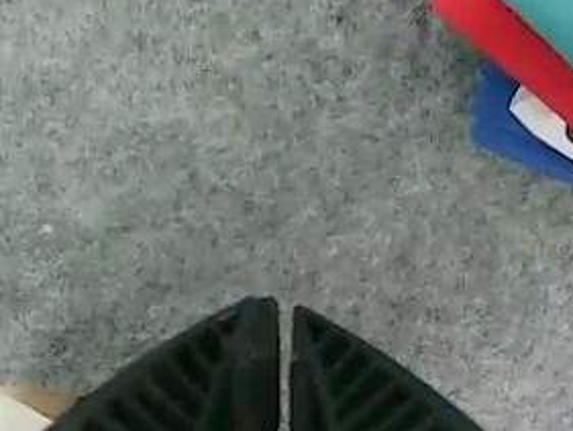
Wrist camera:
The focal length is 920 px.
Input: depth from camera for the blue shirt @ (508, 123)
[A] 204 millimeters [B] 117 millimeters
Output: A
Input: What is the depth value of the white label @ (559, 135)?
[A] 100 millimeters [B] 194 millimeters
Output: B
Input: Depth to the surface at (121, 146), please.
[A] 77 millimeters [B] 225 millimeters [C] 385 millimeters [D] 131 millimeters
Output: B
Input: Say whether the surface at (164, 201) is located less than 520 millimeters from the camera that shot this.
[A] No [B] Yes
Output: B
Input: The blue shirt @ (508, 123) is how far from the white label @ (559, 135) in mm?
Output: 14 millimeters
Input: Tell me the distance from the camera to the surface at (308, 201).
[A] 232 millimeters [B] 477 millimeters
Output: A
